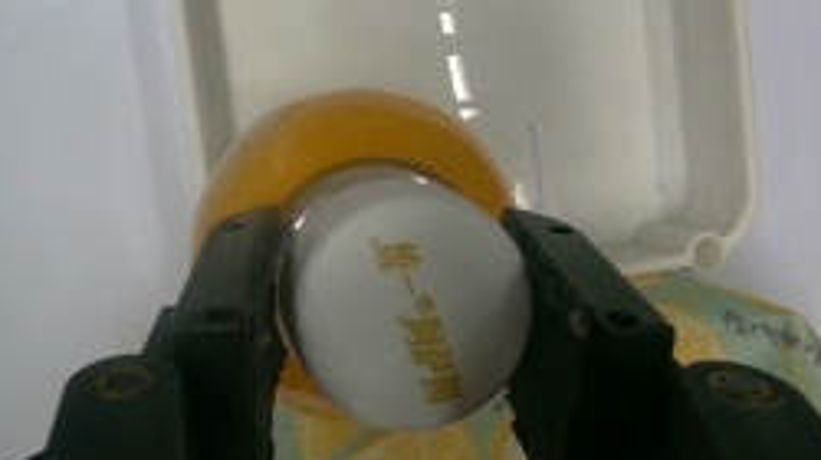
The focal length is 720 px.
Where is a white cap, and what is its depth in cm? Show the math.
Location: (408, 294)
Endpoints: (287, 299), (527, 299)
Size in the image = 527 - 287 = 240 px
Physical size: about 3.1 cm
Depth = focal length * physical size / size in the image = 720 * 3.1 / 240 = 9.3 cm
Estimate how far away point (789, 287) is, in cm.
31.4
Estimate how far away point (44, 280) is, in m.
0.27
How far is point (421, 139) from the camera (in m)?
0.13
